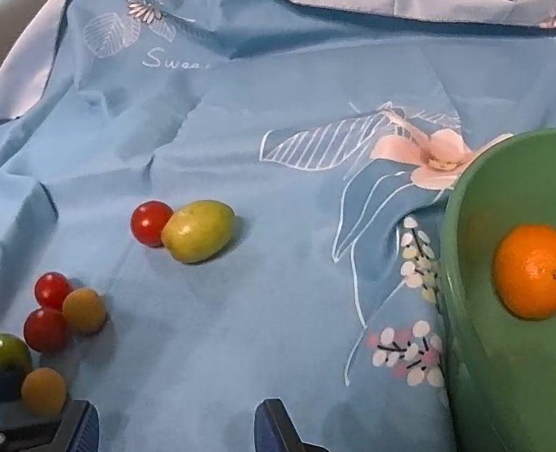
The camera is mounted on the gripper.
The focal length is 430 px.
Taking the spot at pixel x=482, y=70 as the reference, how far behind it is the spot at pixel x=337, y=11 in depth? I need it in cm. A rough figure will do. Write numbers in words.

ten centimetres

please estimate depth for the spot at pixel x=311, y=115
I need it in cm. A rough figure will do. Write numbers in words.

thirty-six centimetres

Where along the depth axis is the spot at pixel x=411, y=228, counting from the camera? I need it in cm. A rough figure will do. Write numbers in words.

twenty-one centimetres

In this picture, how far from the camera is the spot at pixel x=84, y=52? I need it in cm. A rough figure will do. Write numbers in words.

fifty centimetres

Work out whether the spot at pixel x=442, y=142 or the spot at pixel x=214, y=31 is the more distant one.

the spot at pixel x=214, y=31

